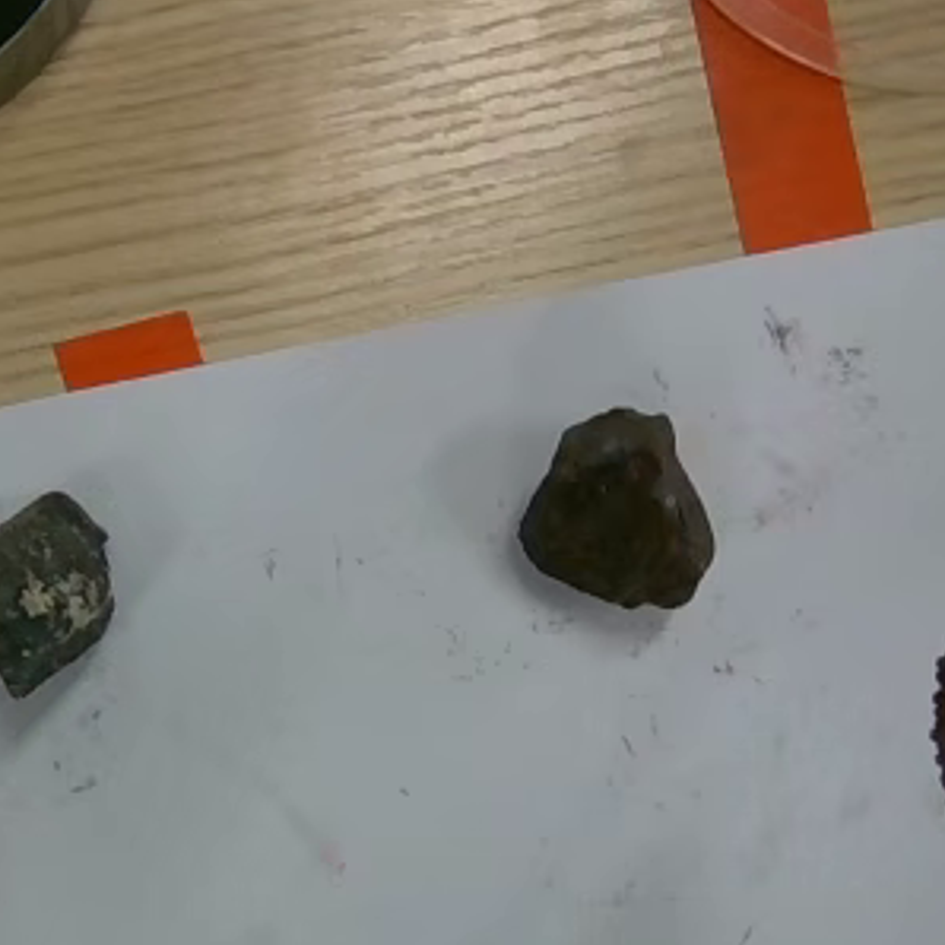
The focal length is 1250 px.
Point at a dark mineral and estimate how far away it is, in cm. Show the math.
Position in the image: (619, 531)
Endpoints: (591, 595), (672, 426)
Size in pixels = sqrt((672 - 591)^2 + (595 - 426)^2) = 187 px
Real size ≈ 2.5 cm
Depth = focal length * real size / size in pixels = 1250 * 2.5 / 187 = 16.7 cm
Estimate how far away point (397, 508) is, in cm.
18.2
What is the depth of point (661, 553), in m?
0.167
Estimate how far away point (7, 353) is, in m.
0.180
